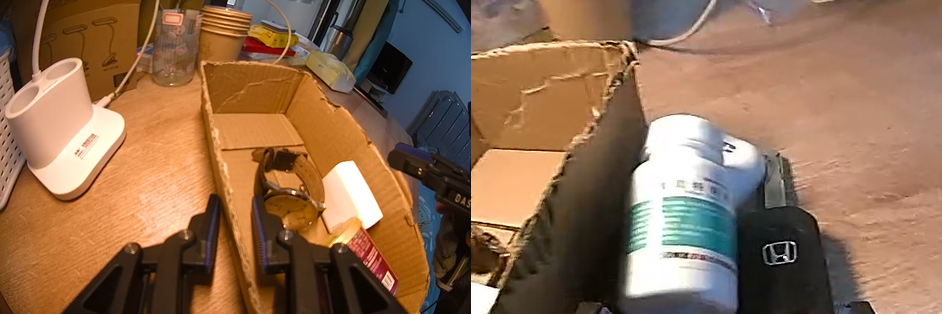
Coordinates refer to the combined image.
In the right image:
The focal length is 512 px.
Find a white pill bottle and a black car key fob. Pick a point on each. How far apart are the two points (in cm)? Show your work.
White pill bottle: pixel (685, 233), depth: about 17.2 cm
Black car key fob: pixel (786, 275), depth: about 19.0 cm
Difference across the image: about 4.0 cm
Depth difference = 19.0 - 17.2 = 1.8 cm
Total distance = sqrt(difference across the image^2 + depth difference^2) = sqrt(4.0^2 + 1.8^2) = 4.4 cm
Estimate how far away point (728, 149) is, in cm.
23.8
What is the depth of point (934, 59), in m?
0.310
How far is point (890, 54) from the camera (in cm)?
31.8
